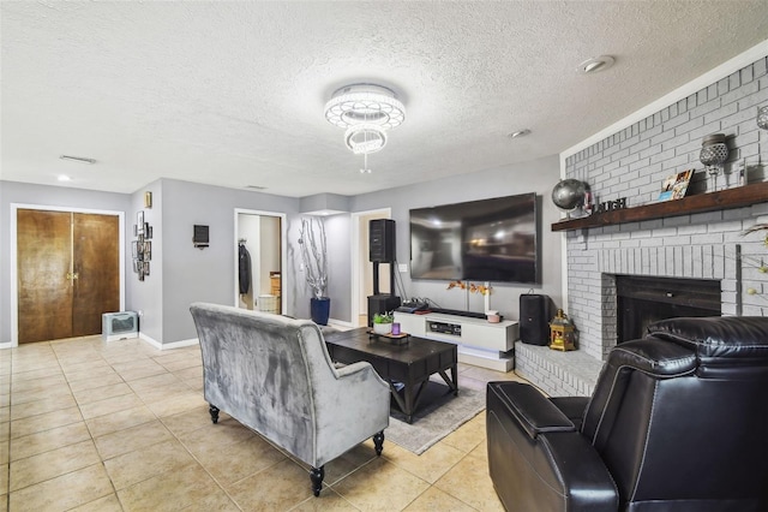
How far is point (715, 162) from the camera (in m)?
2.000
